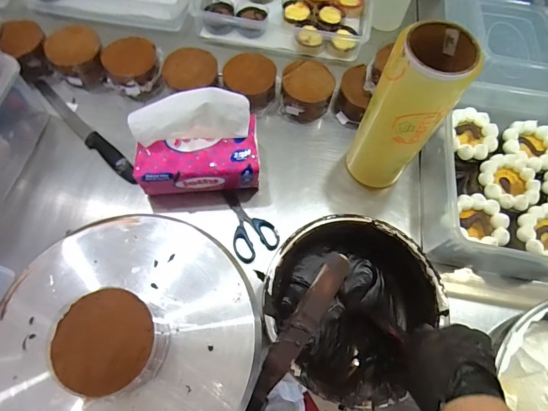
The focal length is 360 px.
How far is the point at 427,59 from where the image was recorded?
18.05 inches

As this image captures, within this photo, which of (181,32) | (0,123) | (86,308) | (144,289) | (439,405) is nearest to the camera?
(439,405)

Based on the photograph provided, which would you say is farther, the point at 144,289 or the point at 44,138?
the point at 44,138

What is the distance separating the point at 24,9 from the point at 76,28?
195 millimetres

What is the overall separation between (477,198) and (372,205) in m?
0.159

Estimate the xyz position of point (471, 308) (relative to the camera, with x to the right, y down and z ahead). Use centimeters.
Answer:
(31.1, 16.2, 56.2)

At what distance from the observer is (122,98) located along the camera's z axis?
672mm

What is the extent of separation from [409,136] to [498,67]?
410 millimetres

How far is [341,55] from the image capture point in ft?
2.389

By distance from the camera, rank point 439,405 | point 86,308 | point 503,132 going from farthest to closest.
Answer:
point 503,132 → point 86,308 → point 439,405

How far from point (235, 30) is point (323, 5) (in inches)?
7.65

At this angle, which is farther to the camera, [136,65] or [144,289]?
[136,65]

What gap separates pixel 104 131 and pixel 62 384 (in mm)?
457

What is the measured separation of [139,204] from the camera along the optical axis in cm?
59.3

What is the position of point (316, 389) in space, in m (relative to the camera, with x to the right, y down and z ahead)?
(0.050, 0.213, 0.413)

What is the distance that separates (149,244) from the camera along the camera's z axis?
43.8cm

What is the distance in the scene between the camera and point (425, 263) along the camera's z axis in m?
0.482

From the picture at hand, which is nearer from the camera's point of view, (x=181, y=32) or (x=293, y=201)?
(x=293, y=201)

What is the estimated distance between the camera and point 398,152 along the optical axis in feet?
1.726

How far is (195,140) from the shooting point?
52.9 centimetres

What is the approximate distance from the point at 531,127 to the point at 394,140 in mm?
278

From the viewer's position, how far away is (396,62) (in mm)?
421

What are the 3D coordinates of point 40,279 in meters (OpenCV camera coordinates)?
(-0.269, 0.085, 0.413)
